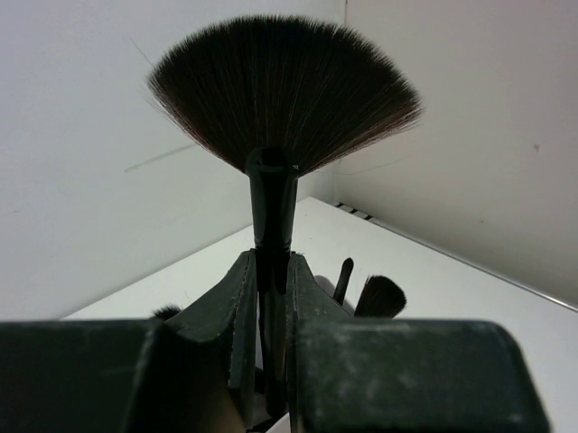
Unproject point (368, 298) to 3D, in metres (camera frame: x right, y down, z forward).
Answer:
(0.041, 0.044, 0.193)

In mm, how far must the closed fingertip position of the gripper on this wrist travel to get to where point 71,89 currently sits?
277

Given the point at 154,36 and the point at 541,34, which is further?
the point at 541,34

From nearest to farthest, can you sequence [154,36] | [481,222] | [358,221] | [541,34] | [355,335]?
[355,335]
[154,36]
[541,34]
[481,222]
[358,221]

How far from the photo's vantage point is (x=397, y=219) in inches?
22.58

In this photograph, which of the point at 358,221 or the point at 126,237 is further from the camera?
the point at 358,221

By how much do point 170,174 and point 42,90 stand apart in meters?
0.143

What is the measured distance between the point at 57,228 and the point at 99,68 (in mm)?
156

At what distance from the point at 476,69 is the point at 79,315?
0.528m

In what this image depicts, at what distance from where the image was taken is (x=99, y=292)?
0.390 meters

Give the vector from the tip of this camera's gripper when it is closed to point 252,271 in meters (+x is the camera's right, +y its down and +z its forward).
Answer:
(-0.008, 0.001, -0.021)

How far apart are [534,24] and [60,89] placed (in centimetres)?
46.7

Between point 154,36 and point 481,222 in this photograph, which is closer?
point 154,36

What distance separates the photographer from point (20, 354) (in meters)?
0.032

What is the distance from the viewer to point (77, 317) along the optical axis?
368mm

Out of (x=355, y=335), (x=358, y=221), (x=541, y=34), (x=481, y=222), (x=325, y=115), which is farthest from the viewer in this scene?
(x=358, y=221)

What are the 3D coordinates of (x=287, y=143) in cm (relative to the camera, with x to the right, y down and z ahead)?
(-0.2, -2.4, 11.5)

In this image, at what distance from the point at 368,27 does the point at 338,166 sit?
220 millimetres

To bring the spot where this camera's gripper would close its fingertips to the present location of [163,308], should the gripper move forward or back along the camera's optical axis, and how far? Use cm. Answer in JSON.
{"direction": "forward", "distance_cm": 23.0}

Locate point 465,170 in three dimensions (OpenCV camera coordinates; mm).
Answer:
(232, -63, 472)

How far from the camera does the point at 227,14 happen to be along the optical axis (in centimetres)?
38.5

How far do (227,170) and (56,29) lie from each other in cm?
22.6

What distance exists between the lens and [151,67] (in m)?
0.348

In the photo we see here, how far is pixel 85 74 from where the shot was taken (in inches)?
12.21

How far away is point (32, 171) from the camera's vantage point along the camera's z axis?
1.008ft

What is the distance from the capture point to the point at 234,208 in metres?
0.493

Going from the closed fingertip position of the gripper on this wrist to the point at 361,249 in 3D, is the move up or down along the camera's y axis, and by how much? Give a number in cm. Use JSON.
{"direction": "down", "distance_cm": 2.5}
